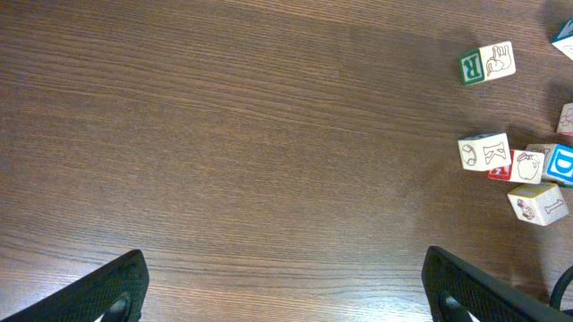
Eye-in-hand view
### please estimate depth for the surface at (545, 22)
29.9 cm

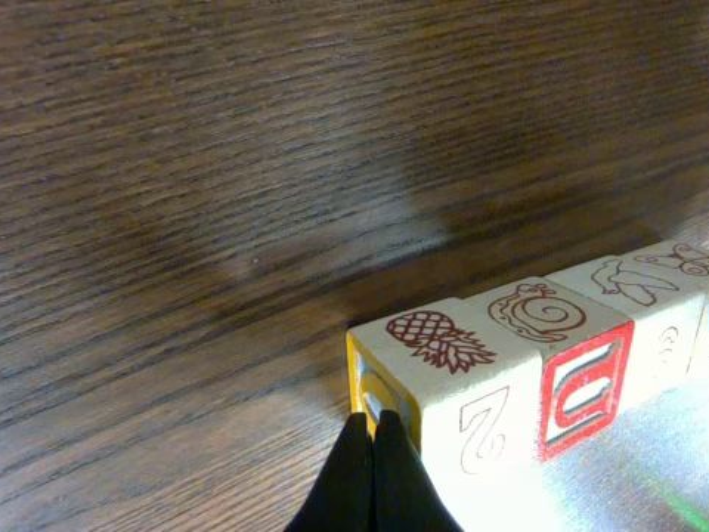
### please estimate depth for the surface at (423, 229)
11.0 cm

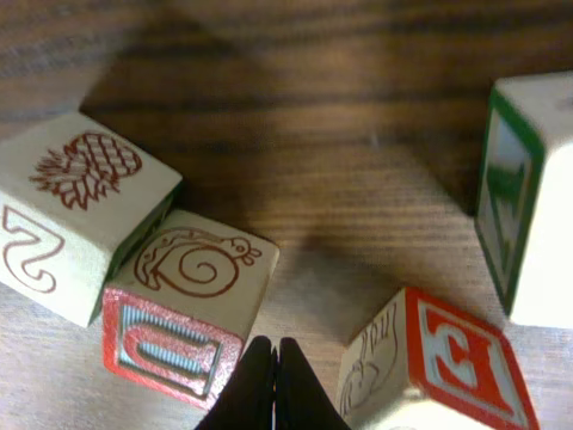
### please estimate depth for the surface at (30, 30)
8.2 cm

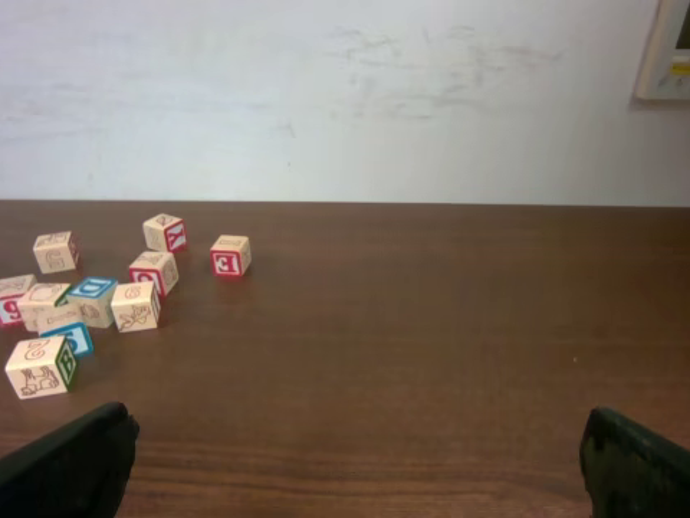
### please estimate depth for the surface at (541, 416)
31.4 cm

